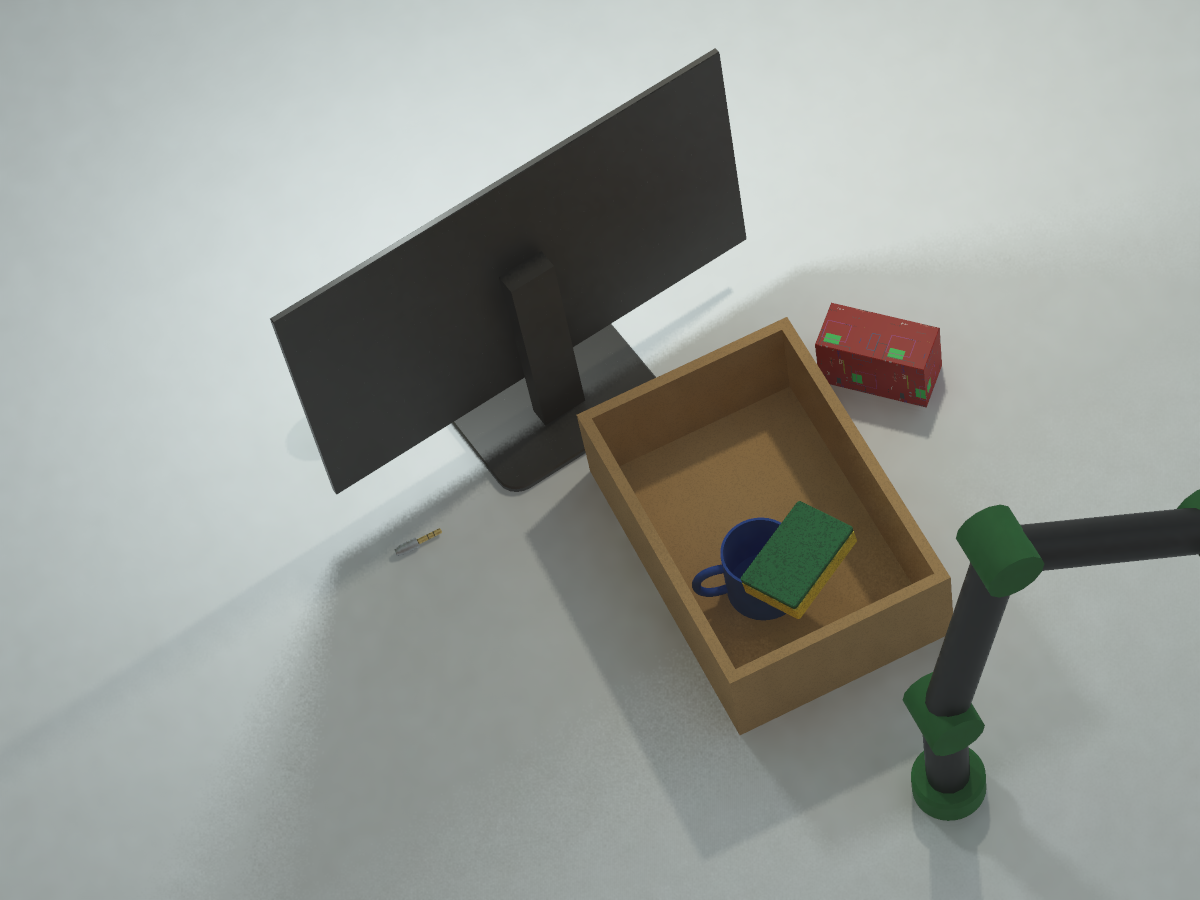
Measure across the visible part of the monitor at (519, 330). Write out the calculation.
True size ≈ 55.7 cm
Endpoints: (319, 452), (740, 196)
Size in pixels = √((740 - 319)² + (452 - 196)²) = 493 px
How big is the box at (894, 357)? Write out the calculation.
True size ≈ 14.4 cm
Endpoints: (817, 339), (940, 369)
Size in pixels = √((940 - 817)² + (369 - 339)²) = 127 px
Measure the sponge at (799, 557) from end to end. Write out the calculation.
True size ≈ 11.8 cm
Endpoints: (767, 602), (830, 516)
Size in pixels = √((830 - 767)² + (602 - 516)²) = 107 px
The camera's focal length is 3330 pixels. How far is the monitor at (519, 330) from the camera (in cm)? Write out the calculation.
Depth = focal length · true size / size in pixels = 3330 · 55.7 / 493 = 376.2 cm
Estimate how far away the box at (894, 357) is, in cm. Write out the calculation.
Depth = focal length · true size / size in pixels = 3330 · 14.4 / 127 = 377.6 cm
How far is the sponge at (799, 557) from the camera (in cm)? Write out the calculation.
Depth = focal length · true size / size in pixels = 3330 · 11.8 / 107 = 367.2 cm
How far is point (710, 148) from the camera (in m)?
3.640
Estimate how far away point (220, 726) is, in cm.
365.3
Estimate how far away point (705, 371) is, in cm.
368.9
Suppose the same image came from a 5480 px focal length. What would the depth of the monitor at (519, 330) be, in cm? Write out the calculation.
Depth = focal length · true size / size in pixels = 5480 · 55.7 / 493 = 619.1 cm
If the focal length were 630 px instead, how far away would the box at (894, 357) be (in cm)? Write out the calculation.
Depth = focal length · true size / size in pixels = 630 · 14.4 / 127 = 71.4 cm
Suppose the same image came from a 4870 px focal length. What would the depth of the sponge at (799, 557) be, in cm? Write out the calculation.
Depth = focal length · true size / size in pixels = 4870 · 11.8 / 107 = 537.1 cm
